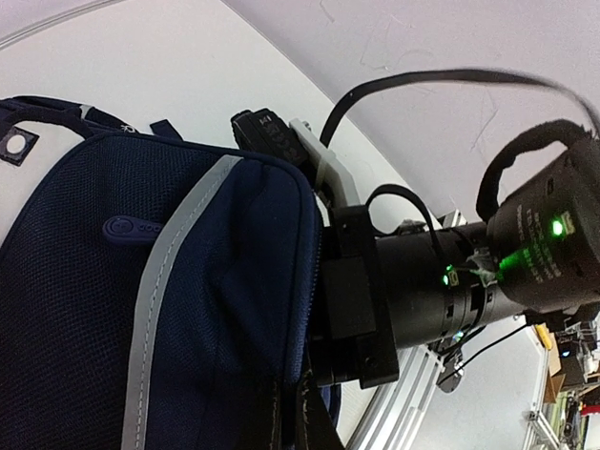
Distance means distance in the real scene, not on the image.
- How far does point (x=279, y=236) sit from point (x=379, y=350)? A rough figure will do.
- about 5 cm
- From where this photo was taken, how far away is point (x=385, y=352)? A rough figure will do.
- about 10 cm
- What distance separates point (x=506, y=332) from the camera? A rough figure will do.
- about 61 cm
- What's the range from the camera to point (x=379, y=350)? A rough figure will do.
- about 10 cm
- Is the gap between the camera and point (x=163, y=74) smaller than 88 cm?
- yes
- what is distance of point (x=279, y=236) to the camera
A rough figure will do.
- about 12 cm
